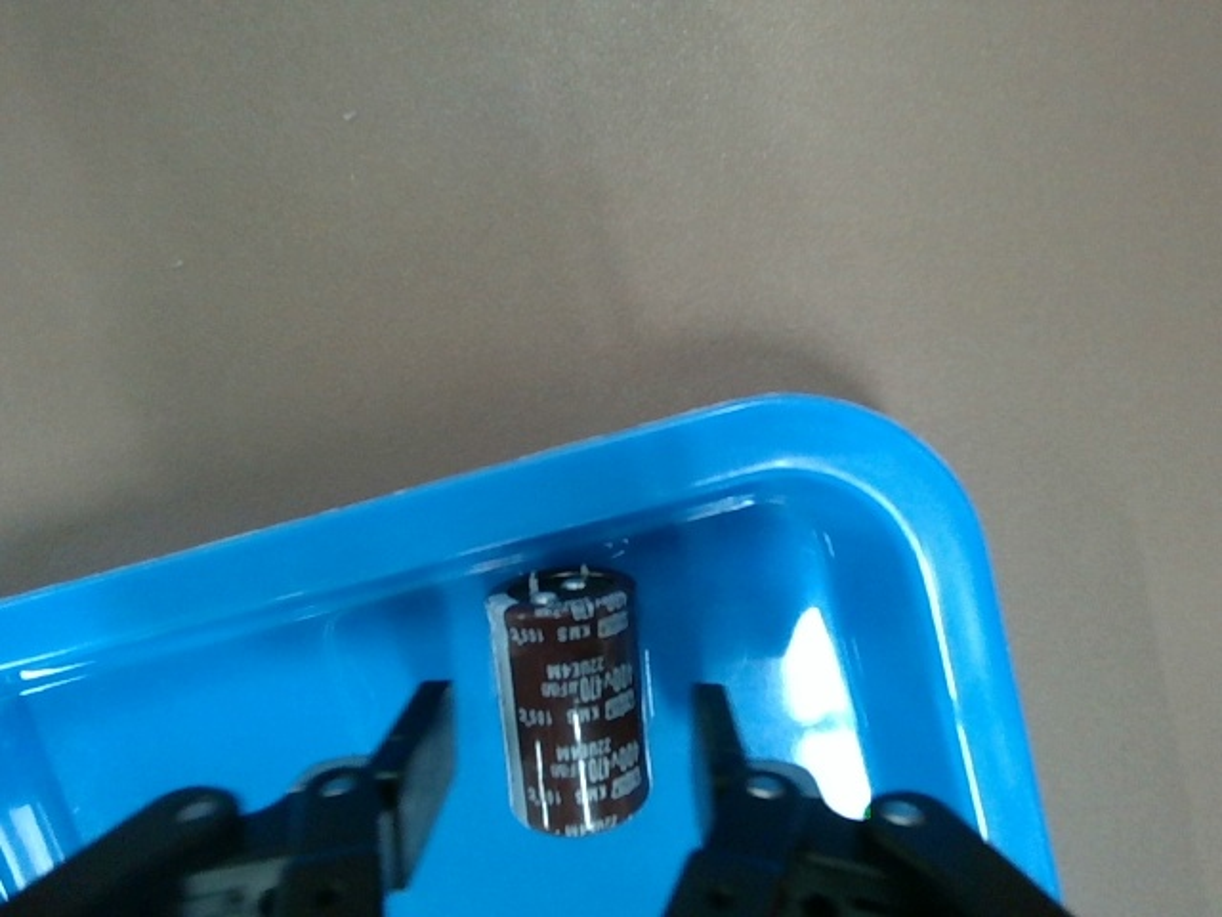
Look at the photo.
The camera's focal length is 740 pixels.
The real width of the dark brown capacitor at 568,715 is roughly 2.7 centimeters.
Judging from the image, the dark brown capacitor at 568,715 is about 5.1 centimeters long.
In this image, the depth of the blue tray at 917,535 is roughly 12.6 centimeters.
